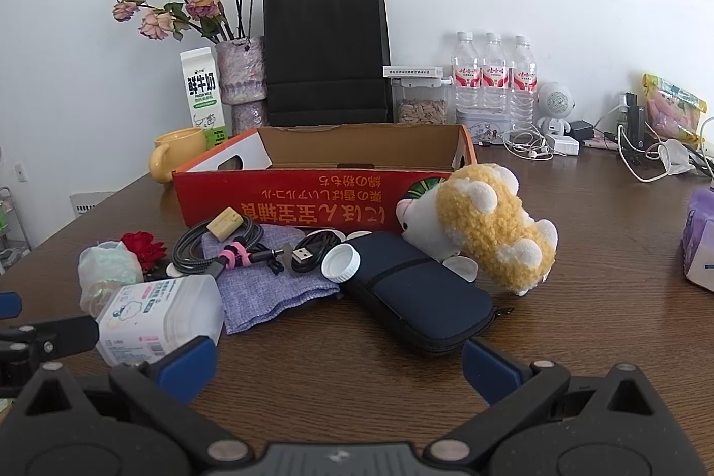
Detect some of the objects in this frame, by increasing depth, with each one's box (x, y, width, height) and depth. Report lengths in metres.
- clear plastic container: [97, 275, 127, 91], 0.215 m
- plush toy: [396, 164, 161, 132], 0.239 m
- purple cloth: [202, 225, 137, 109], 0.280 m
- white bottle cap: [321, 243, 40, 40], 0.282 m
- white bottle cap: [442, 256, 36, 26], 0.306 m
- black coiled cable: [171, 216, 95, 59], 0.336 m
- red flower: [121, 231, 45, 41], 0.345 m
- red cardboard box: [173, 124, 302, 108], 0.348 m
- yellow mug: [149, 127, 57, 57], 0.580 m
- clear plastic water bottle: [480, 33, 29, 79], 0.672 m
- clear plastic water bottle: [510, 35, 27, 94], 0.680 m
- clear plastic container: [392, 77, 61, 47], 0.685 m
- clear plastic water bottle: [452, 32, 29, 76], 0.691 m

